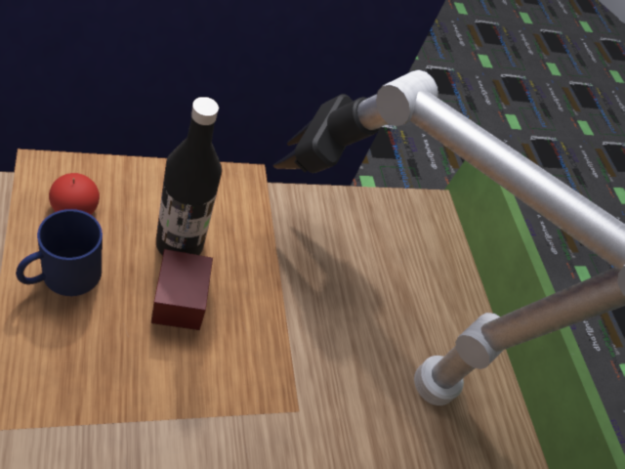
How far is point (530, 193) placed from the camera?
0.68 metres

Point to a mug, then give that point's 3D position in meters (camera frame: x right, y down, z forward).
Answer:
(66,242), at (-0.361, 0.012, 0.918)

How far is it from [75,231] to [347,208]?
0.47 meters

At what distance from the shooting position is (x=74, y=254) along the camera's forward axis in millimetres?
929

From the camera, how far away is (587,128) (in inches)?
101.11

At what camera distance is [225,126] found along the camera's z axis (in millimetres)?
1494

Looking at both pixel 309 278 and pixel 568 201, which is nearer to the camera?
pixel 568 201

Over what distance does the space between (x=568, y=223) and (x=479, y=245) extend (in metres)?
0.48

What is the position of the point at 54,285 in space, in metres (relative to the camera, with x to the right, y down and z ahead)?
(-0.362, 0.072, 0.877)

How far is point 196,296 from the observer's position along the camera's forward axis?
0.88 m

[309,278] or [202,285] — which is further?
[309,278]

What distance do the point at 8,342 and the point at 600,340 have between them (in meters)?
1.72

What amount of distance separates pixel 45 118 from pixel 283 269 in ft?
2.36

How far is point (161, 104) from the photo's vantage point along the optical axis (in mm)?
1400

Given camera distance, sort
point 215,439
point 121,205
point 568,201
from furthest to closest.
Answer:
point 121,205, point 215,439, point 568,201

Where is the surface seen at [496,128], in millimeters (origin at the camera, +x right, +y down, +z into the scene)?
(708, -407, 2403)

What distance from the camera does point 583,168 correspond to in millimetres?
2410

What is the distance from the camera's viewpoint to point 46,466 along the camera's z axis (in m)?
0.76
